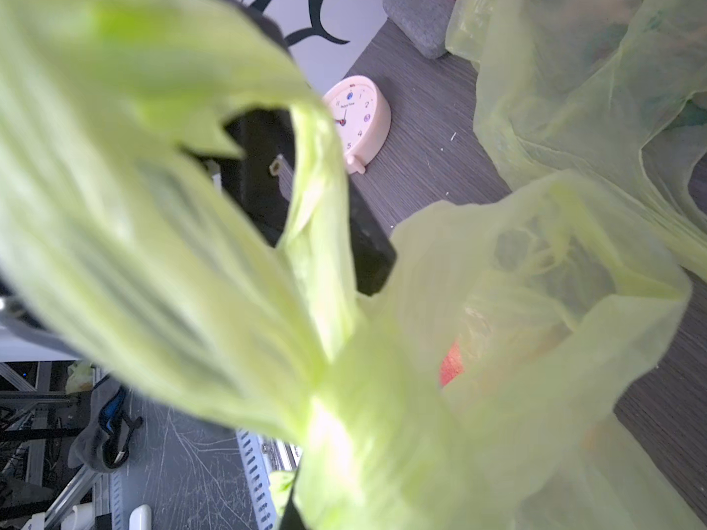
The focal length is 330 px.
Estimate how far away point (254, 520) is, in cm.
42.0
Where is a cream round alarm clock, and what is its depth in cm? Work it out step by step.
Pixel: (357, 104)
Edge pixels: (347, 77), (374, 156)
Size in pixels = sqrt((374 - 347)^2 + (156 - 77)^2) = 83 px
Real size: about 11.9 cm
Depth = focal length * real size / size in pixels = 330 * 11.9 / 83 = 47.3 cm
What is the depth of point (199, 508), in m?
0.486
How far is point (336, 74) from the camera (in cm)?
60.4
